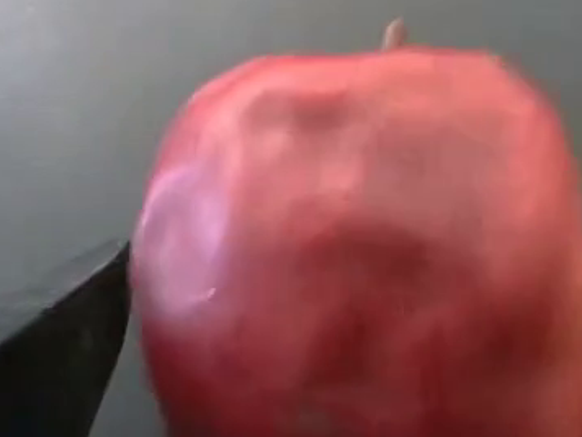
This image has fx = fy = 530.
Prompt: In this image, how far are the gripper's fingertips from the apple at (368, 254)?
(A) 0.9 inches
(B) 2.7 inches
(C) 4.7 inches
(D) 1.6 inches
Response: (D)

